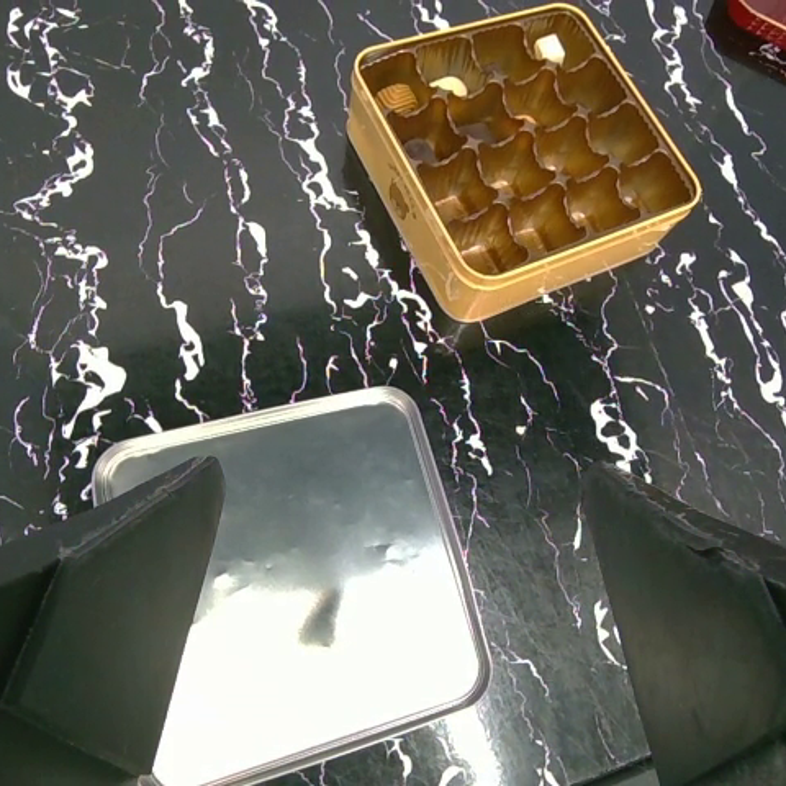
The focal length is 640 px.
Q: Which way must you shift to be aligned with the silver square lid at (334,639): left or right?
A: left
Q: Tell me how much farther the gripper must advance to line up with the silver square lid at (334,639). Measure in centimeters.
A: 4.2 cm
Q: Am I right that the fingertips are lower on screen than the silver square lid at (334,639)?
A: no
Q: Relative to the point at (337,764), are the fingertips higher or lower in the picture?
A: higher
